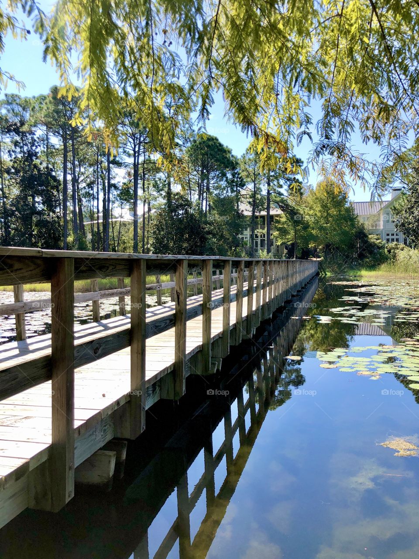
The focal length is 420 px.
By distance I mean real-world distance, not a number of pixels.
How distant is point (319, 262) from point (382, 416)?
36.2 m

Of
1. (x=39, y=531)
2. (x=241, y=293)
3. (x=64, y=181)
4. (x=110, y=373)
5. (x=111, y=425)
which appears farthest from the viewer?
(x=64, y=181)

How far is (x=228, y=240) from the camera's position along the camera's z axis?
95.8 feet

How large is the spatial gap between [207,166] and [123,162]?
22.1 feet

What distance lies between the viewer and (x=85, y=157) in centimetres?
3334

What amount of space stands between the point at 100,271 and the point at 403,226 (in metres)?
34.6

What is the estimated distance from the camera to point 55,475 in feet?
7.40

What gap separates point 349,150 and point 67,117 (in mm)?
26675

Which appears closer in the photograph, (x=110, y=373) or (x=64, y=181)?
(x=110, y=373)

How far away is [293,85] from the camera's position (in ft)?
10.2

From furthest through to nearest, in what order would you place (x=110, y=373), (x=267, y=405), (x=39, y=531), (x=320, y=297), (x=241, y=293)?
(x=320, y=297) > (x=241, y=293) > (x=267, y=405) > (x=110, y=373) > (x=39, y=531)

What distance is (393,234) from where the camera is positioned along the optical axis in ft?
189

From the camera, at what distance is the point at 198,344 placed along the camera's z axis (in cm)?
499

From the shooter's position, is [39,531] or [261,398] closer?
[39,531]

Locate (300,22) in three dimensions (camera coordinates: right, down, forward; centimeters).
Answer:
(65, -182, 296)

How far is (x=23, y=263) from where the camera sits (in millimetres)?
1966

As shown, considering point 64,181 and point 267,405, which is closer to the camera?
point 267,405

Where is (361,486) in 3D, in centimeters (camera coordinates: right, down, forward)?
(122, 166, 337)

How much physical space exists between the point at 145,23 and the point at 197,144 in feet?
94.2

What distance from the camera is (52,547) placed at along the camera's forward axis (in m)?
2.52

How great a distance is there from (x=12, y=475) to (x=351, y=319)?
10.3 metres

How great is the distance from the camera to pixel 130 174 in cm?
3341

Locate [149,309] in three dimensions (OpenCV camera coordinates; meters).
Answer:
(-1.14, 0.57, 7.93)
